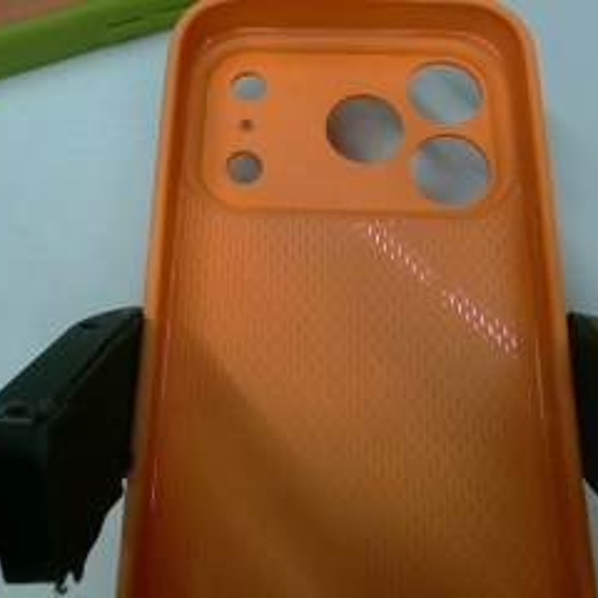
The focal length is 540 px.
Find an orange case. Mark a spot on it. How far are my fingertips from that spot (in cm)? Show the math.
Where the fingertips would meet: at (339, 330), depth ≈ 11.2 cm
Orange case: at (357, 447), depth ≈ 8.3 cm
Forward = object depth - fingertip depth = 8.3 - 11.2 = -2.9 cm
Right of the fingertips ≈ 0.1 cm
Down from the fingertips ≈ 1.6 cm
Distance = sqrt(forward^2 + right^2 + down^2) = sqrt((-2.9)^2 + 0.1^2 + 1.6^2) = 3.3 cm
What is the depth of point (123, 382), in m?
0.077
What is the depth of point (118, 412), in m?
0.076
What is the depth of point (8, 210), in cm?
13.3
